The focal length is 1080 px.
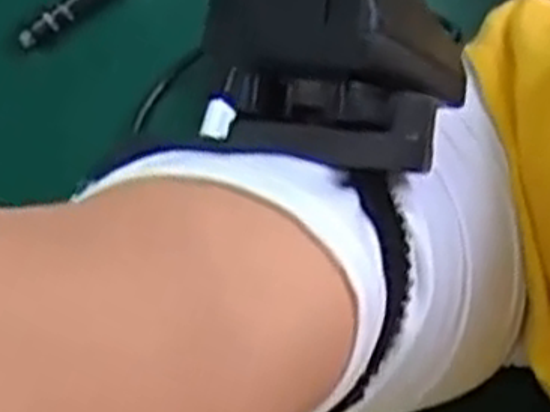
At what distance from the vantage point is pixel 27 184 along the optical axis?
524mm

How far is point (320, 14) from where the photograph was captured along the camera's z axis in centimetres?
17.9

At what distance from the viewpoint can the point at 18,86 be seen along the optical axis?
502 mm

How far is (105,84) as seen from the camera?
495 millimetres

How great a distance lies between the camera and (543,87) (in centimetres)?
26.0

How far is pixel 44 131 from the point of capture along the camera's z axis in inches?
20.15

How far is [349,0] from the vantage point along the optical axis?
178 mm

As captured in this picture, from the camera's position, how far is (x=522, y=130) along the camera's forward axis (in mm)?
264

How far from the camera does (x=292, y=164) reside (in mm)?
190
